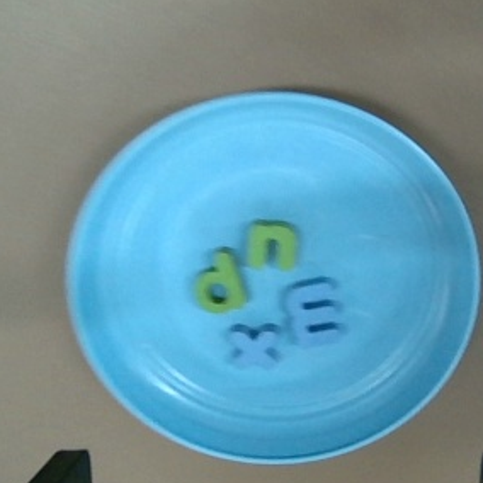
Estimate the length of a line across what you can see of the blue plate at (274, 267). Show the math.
Physical span ≈ 19.8 cm
Opposite edges: (67, 278), (478, 278)
Span in pixels = 478 - 67 = 411 px
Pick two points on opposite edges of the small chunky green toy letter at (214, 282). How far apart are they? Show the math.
Physical span ≈ 2.4 cm
Opposite edges: (195, 289), (239, 275)
Span in pixels = √((239 - 195)² + (289 - 275)²) = 46 px
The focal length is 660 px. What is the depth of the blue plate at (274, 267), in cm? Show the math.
Depth = focal length · physical span / span in pixels = 660 · 19.8 / 411 = 31.8 cm
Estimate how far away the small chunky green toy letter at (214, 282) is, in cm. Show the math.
Depth = focal length · physical span / span in pixels = 660 · 2.4 / 46 = 34.4 cm
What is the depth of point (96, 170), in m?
0.320
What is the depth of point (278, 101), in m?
0.290
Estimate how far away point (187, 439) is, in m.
0.351
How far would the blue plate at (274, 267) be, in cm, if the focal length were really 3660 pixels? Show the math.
Depth = focal length · physical span / span in pixels = 3660 · 19.8 / 411 = 176.3 cm
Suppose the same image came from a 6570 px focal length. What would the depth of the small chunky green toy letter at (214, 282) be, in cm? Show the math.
Depth = focal length · physical span / span in pixels = 6570 · 2.4 / 46 = 342.8 cm
